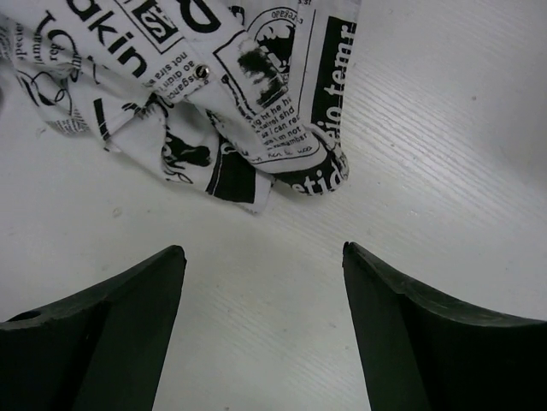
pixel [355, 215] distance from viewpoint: 24.7 centimetres
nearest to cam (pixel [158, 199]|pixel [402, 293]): pixel [402, 293]
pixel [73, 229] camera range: 26.9 centimetres
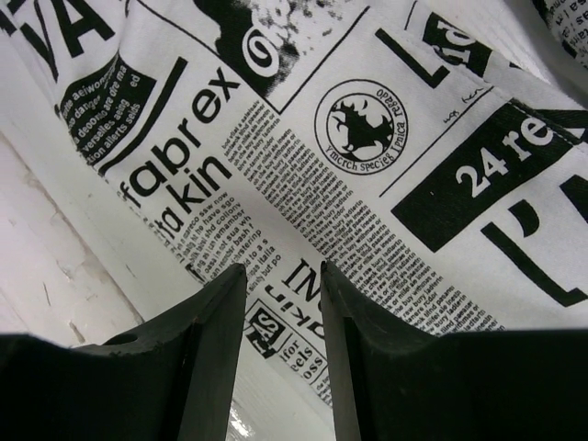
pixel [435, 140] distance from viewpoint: 17.5 centimetres
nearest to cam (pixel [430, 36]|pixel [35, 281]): pixel [430, 36]
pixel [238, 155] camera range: 20.7 centimetres
